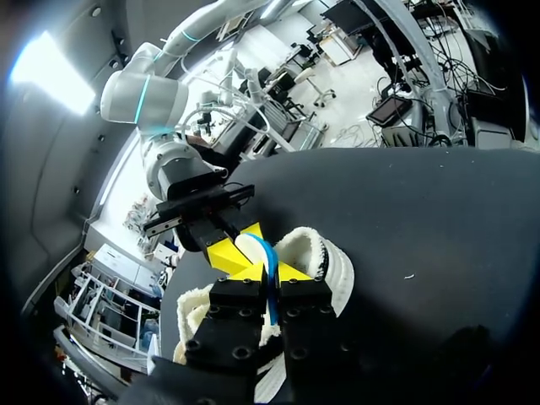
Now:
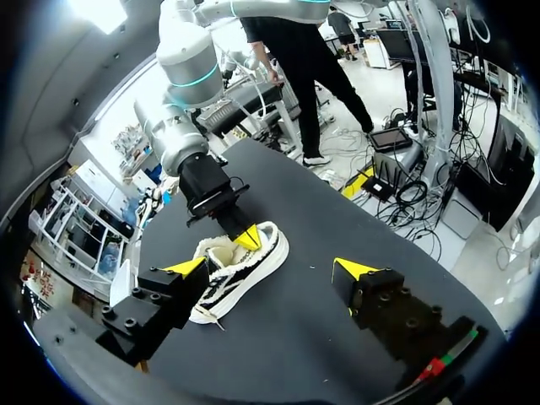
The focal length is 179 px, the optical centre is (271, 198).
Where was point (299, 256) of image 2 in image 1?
[377, 270]
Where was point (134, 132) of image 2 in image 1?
[142, 208]
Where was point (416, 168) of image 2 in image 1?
[427, 126]
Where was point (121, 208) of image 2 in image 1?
[151, 285]
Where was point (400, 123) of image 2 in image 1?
[390, 92]
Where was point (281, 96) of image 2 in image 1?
[267, 122]
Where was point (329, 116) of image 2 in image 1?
[321, 124]
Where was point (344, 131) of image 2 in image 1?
[342, 131]
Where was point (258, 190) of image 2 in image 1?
[270, 202]
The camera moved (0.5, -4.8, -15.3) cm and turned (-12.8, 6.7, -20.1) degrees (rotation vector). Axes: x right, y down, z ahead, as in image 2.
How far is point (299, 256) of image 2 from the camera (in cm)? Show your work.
Match in image 1: (377, 270)
Lens distortion: too large to triangulate
Estimated depth: about 29.3 cm
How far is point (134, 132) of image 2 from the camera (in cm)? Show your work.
Match in image 1: (142, 208)
Lens distortion: too large to triangulate
Estimated depth: about 343.4 cm
